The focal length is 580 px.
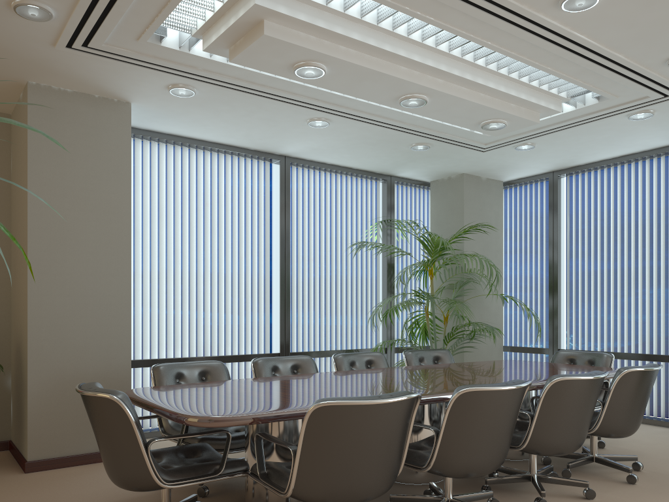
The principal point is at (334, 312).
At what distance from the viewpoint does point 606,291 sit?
22.5ft

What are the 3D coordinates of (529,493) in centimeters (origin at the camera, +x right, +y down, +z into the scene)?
(134, 125, 397)

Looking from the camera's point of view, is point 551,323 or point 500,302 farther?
point 500,302

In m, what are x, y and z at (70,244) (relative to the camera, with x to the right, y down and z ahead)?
(-2.13, -0.55, 4.65)

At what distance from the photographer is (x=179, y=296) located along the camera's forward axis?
5997 mm

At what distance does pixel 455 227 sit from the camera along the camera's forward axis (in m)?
7.54

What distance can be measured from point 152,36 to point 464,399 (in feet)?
10.1

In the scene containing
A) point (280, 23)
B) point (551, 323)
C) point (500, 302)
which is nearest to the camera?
point (280, 23)

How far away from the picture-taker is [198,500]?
3.82 m

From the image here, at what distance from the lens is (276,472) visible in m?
2.98

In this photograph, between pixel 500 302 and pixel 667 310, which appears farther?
pixel 500 302

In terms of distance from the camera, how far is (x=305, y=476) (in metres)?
2.68

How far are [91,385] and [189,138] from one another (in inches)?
142

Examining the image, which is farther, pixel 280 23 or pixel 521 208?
pixel 521 208

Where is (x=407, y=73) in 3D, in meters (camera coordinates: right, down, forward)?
(0.51, -1.66, 4.01)

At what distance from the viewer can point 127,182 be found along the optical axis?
194 inches

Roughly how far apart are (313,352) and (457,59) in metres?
3.76

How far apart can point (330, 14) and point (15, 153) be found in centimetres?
319

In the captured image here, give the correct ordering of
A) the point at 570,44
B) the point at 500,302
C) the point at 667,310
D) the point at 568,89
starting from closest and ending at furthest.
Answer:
the point at 570,44
the point at 568,89
the point at 667,310
the point at 500,302

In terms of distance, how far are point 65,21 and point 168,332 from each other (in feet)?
10.1

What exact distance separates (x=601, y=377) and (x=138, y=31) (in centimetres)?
368

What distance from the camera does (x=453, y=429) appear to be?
10.2 feet

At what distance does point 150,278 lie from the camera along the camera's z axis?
585 cm
